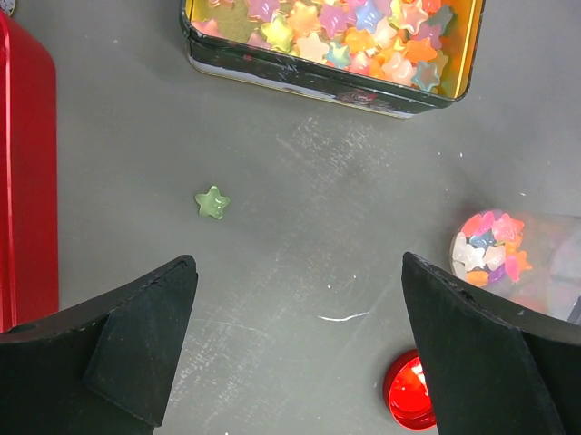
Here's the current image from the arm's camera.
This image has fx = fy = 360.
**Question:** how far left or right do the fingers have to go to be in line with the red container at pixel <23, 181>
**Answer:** Left by 13.6 cm

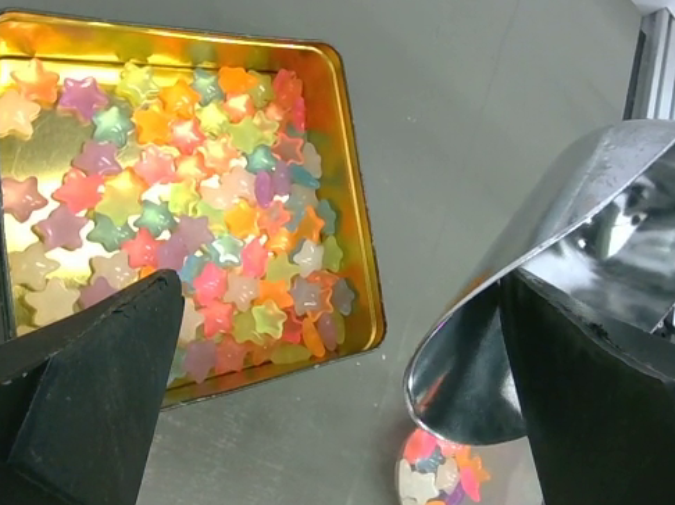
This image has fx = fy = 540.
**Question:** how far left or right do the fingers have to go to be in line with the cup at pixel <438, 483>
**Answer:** Right by 6.5 cm

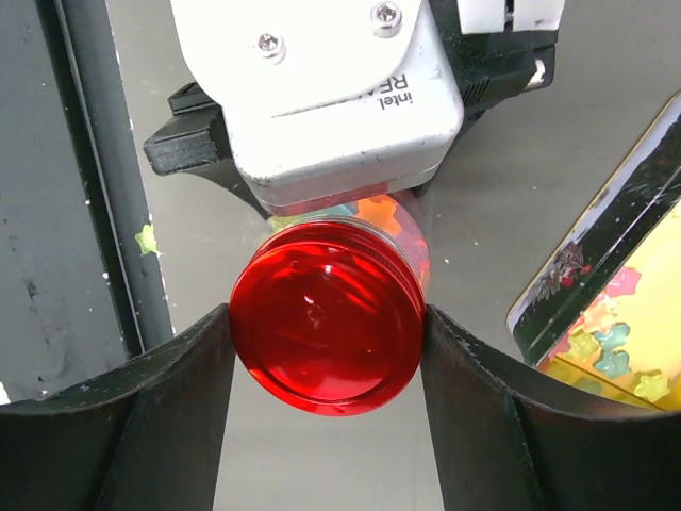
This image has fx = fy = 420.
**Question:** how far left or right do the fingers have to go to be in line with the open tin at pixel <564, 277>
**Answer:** Right by 13.0 cm

